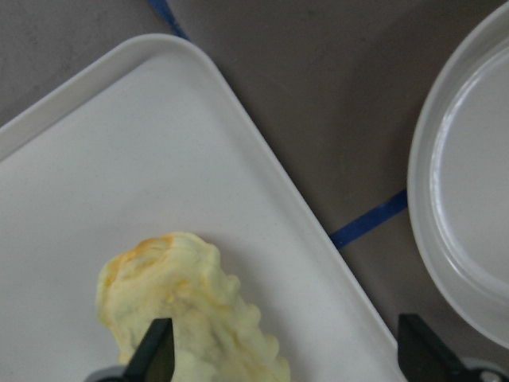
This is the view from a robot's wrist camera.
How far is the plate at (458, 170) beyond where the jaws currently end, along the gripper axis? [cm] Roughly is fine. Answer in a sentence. The plate at (458, 170) lies ahead of the gripper tips, along the gripper axis, by 5 cm.
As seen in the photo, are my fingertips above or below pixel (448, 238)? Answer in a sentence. In the photo, the fingertips are below pixel (448, 238).
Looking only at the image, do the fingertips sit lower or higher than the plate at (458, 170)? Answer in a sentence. The fingertips are lower in the image.
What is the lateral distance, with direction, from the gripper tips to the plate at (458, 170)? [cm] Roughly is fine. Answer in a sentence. Seen from the wrist camera, the plate at (458, 170) is offset from the fingertips by 10 cm to the right.
